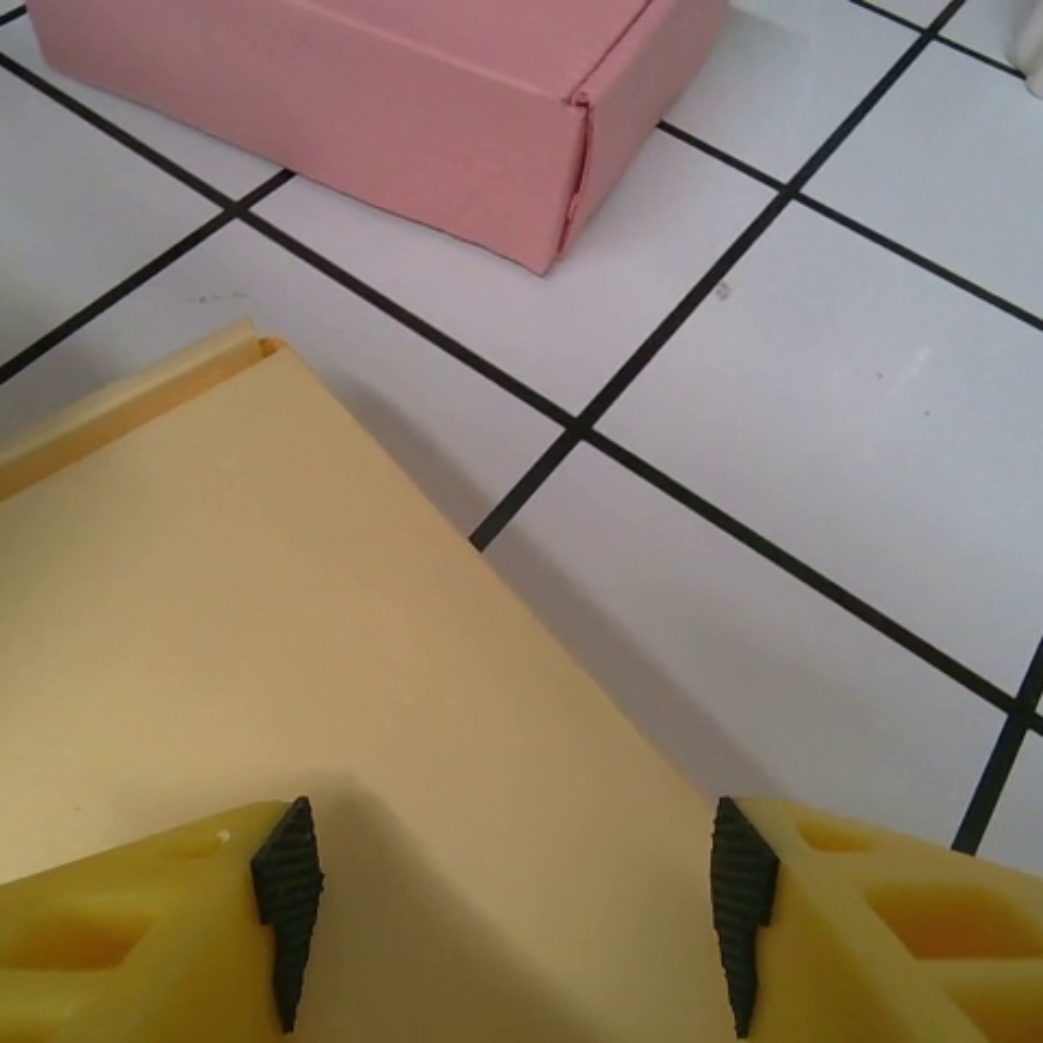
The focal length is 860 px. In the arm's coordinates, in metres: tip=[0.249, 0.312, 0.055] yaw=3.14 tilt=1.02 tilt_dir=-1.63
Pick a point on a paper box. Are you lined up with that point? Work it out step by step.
Paper box: at (235, 652)
Where the gripper would land if it went straight down: (510, 856)
Error right in the image ~ -0.034 m
Error up in the image ~ 0.024 m
Image right, in the arm's axes = (cos(yaw), sin(yaw)) = (cos(3.14), sin(3.14)) = (-1.000, 0.002)
Image up, in the arm's axes = (-sin(yaw), cos(yaw)) = (-0.002, -1.000)
Move = error right * image right + error up * image up = -0.034 * (-1.000, 0.002) + 0.024 * (-0.002, -1.000) = (0.034, -0.024) m
New position = tip + move = (0.249, 0.312) + (0.034, -0.024) = (0.283, 0.288) m
Length of the move = sqrt(0.034**2 + (-0.024)**2) = 0.042 m
Lined up (within 0.02 m)? 0.042 >= 0.02, so no
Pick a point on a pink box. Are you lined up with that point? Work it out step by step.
Pink box: at (387, 88)
Where the gripper would land if it went straight down: (510, 856)
Error right in the image ~ -0.022 m
Error up in the image ~ 0.155 m
Image right, in the arm's axes = (cos(yaw), sin(yaw)) = (cos(3.14), sin(3.14)) = (-1.000, 0.002)
Image up, in the arm's axes = (-sin(yaw), cos(yaw)) = (-0.002, -1.000)
Move = error right * image right + error up * image up = -0.022 * (-1.000, 0.002) + 0.155 * (-0.002, -1.000) = (0.022, -0.155) m
New position = tip + move = (0.249, 0.312) + (0.022, -0.155) = (0.271, 0.157) m
Length of the move = sqrt(0.022**2 + (-0.155)**2) = 0.157 m
Lined up (within 0.02 m)? 0.157 >= 0.02, so no
